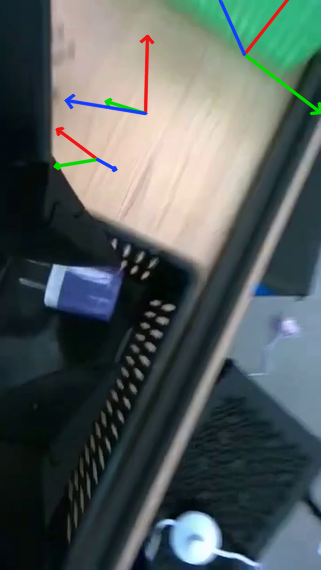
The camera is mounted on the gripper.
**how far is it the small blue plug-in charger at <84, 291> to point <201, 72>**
About 0.167 metres.

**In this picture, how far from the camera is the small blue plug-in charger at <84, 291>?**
It's 0.135 metres away.

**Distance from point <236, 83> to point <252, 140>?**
Straight line: 0.040 metres.

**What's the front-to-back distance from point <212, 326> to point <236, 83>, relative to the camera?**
I'd say 0.027 metres.

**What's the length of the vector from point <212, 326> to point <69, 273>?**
About 0.084 metres apart.

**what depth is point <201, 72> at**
Somewhere near 0.190 metres.

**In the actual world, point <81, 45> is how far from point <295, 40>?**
Straight line: 0.127 metres.

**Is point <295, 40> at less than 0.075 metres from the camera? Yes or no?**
No

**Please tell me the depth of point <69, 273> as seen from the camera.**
Close to 0.133 metres.

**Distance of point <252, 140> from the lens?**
Roughly 0.193 metres.

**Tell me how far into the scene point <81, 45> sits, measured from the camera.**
Point <81, 45> sits about 0.181 metres away.

